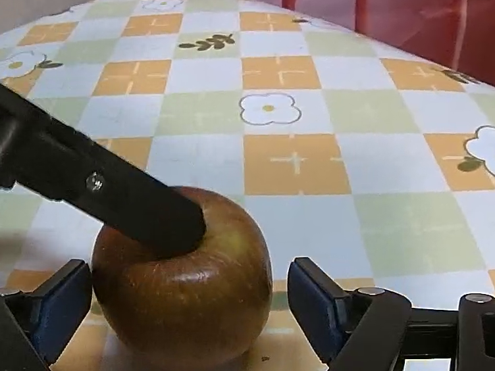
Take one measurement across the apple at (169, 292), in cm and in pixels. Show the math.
Physical size ≈ 5.1 cm
Opposite edges: (108, 324), (265, 243)
Size in the image = √((265 - 108)² + (324 - 243)²) = 177 px
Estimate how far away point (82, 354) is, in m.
0.181
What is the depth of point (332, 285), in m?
0.113
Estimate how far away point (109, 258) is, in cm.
13.5
